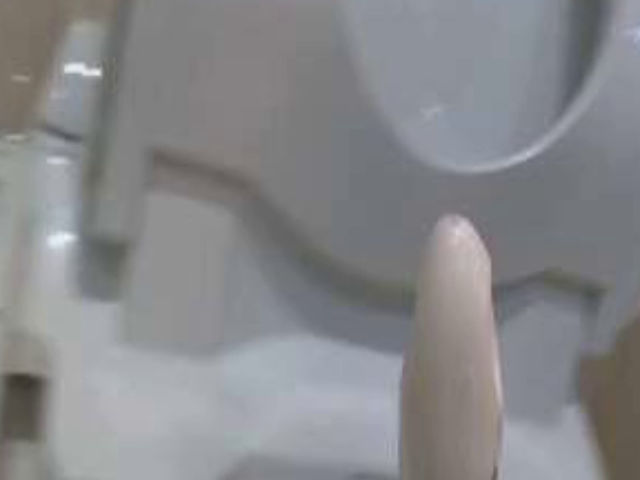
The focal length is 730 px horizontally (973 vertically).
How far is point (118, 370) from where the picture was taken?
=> I'd say 38.5 centimeters.
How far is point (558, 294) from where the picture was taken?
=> I'd say 50.5 centimeters.
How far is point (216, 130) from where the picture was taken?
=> I'd say 41.6 centimeters.
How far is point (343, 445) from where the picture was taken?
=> I'd say 39.9 centimeters.
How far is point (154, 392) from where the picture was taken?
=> I'd say 38.4 centimeters.
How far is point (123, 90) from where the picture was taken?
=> I'd say 39.6 centimeters.
